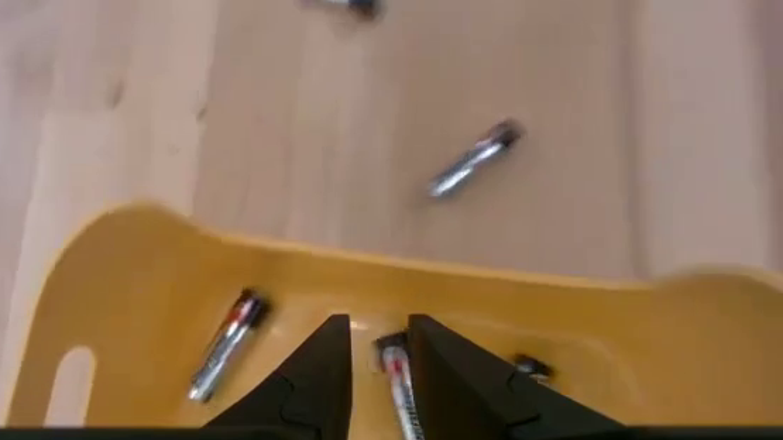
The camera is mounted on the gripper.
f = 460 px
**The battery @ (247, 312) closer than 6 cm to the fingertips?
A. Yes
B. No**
B

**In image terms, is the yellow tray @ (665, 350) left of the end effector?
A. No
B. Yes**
A

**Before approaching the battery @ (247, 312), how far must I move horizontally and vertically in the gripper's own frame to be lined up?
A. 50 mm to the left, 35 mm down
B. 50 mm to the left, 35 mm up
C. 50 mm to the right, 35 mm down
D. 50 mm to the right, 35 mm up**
A

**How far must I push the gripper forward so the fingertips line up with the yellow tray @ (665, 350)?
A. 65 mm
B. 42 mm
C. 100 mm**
B

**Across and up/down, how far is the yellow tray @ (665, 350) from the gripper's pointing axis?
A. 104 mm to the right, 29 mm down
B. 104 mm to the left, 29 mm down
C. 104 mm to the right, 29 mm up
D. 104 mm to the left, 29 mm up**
A

